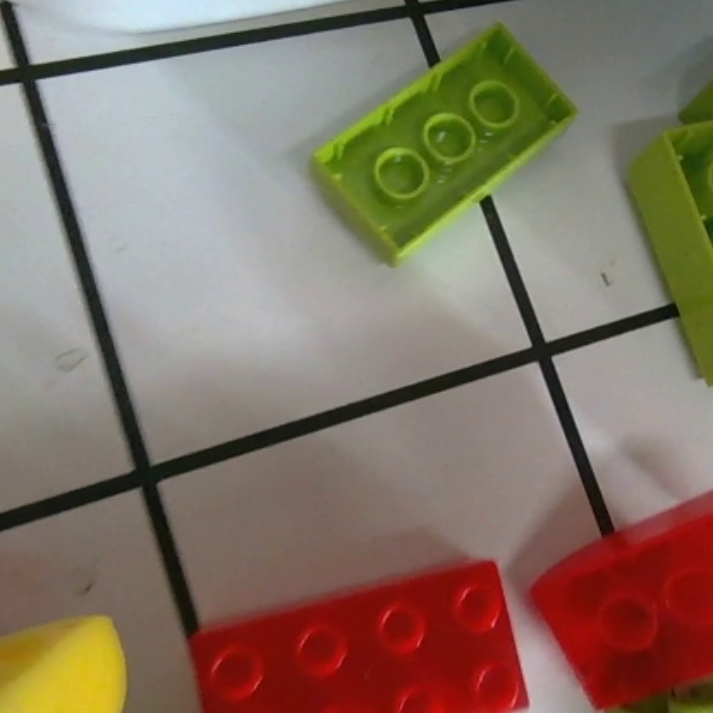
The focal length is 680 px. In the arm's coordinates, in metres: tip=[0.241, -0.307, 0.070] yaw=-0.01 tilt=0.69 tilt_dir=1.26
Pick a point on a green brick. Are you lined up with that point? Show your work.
Green brick: pixel (438, 146)
Going straight down, the gripper lands at: (373, 618)
Error right in the image ≈ 0.017 m
Error up in the image ≈ 0.110 m
Image right, in the arm's axes = (cos(yaw), sin(yaw)) = (cos(-0.01), sin(-0.01)) = (1.000, -0.010)
Image up, in the arm's axes = (-sin(yaw), cos(yaw)) = (0.010, 1.000)
Move = error right × image right + error up × image up = 0.017 × (1.000, -0.010) + 0.110 × (0.010, 1.000) = (0.018, 0.110) m
New position = tip + move = (0.241, -0.307) + (0.018, 0.110) = (0.259, -0.197) m
Distance to move = √(0.018² + 0.110²) = 0.111 m
Lined up (within 0.02 m)? 0.111 ≥ 0.02, so no
